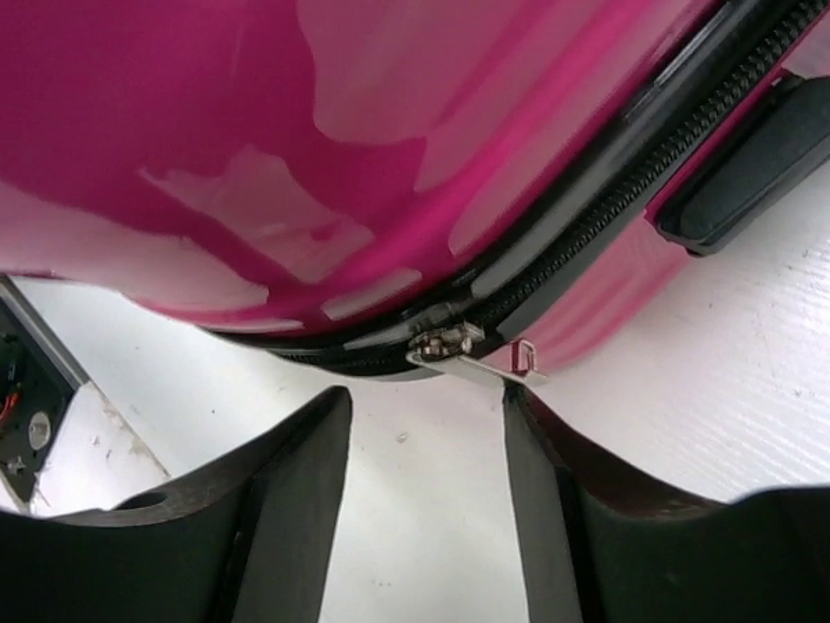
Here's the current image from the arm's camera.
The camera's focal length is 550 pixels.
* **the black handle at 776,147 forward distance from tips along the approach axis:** 1 inch
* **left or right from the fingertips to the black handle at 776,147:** right
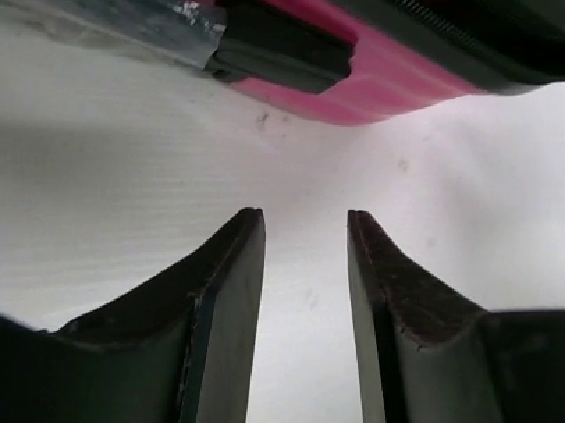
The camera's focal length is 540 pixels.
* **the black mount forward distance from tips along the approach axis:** 2 inches
